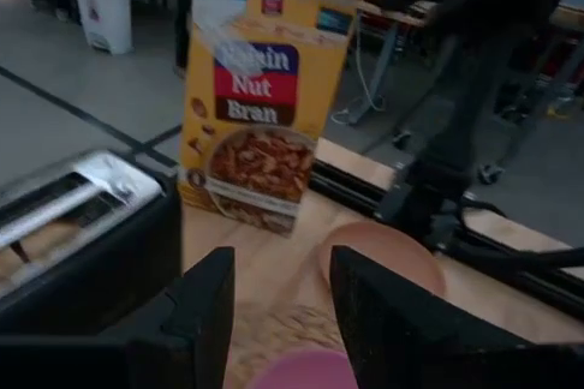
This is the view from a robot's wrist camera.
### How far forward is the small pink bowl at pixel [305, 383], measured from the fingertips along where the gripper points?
About 20.1 centimetres.

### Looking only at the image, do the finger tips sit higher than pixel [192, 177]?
No.

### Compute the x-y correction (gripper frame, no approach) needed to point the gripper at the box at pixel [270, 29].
It's 0.8 centimetres right and 8.6 centimetres up.

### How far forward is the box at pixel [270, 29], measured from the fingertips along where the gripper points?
About 37.1 centimetres.

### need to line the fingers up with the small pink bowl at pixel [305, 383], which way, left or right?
Easy: right.

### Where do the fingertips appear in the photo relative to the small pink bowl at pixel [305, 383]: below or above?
In the photo, the fingertips are above the small pink bowl at pixel [305, 383].

